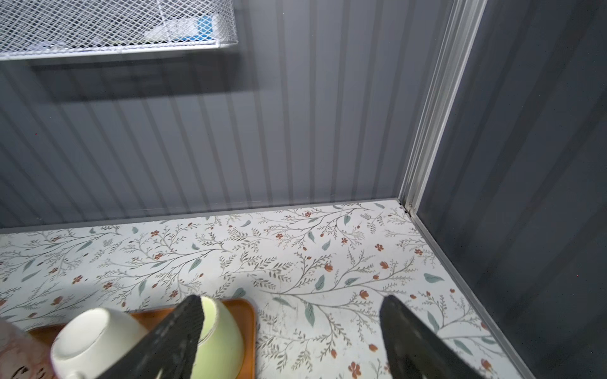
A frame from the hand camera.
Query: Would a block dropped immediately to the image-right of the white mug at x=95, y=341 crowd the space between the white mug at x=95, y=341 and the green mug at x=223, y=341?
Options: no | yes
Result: yes
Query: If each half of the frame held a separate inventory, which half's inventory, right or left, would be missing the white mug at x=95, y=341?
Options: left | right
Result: right
